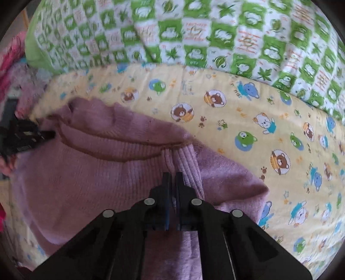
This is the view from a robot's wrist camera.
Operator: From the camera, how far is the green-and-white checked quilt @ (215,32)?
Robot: About 13.3cm.
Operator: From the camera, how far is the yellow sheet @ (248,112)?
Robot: About 15.2cm.
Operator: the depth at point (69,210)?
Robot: About 12.5cm.
